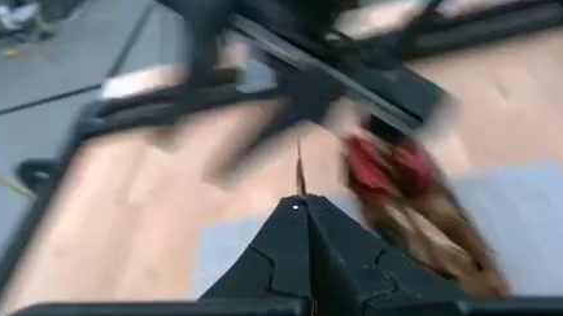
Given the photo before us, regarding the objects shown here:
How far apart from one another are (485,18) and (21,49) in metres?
4.259

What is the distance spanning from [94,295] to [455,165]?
40.1 centimetres

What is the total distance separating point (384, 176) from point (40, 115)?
2.931 m

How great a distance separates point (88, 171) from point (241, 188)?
10.40 inches

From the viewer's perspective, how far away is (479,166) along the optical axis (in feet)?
1.381

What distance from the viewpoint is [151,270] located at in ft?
1.474

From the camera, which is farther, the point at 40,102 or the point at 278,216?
the point at 40,102

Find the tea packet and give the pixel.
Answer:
[299, 171]

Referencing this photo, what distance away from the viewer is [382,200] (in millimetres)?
332

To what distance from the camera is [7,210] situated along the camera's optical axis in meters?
2.089

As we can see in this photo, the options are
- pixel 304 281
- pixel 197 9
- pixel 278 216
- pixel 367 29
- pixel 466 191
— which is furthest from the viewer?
pixel 367 29

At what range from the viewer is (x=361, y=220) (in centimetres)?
41.4

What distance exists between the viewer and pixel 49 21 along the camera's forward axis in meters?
4.006

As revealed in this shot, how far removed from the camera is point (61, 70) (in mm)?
3121

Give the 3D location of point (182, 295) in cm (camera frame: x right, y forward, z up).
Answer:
(-9.8, 41.5, -13.5)

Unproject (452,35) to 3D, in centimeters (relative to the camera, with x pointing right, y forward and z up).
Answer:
(22.3, 55.2, 16.1)

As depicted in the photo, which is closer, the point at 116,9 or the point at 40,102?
the point at 40,102

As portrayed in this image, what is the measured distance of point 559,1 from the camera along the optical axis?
0.533 metres
